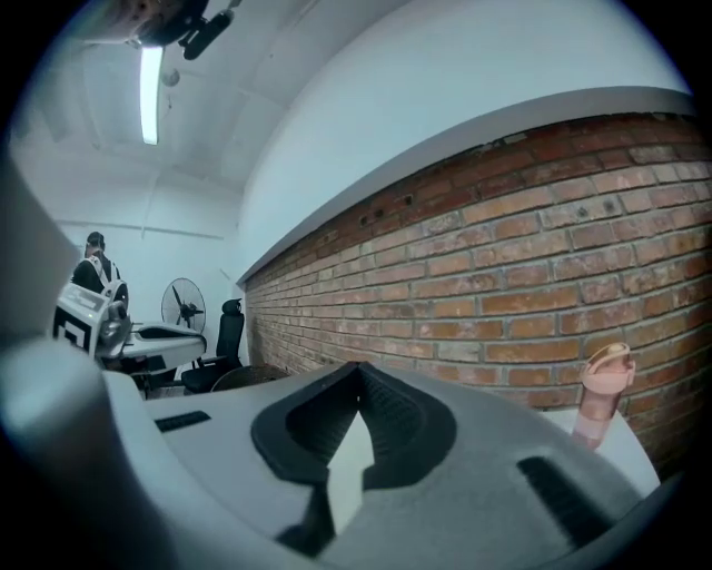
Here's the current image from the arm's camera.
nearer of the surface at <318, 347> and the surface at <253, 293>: the surface at <318, 347>
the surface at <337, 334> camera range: 27.6 inches
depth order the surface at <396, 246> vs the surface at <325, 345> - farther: the surface at <325, 345>
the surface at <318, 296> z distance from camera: 32.0 inches
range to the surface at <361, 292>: 24.5 inches
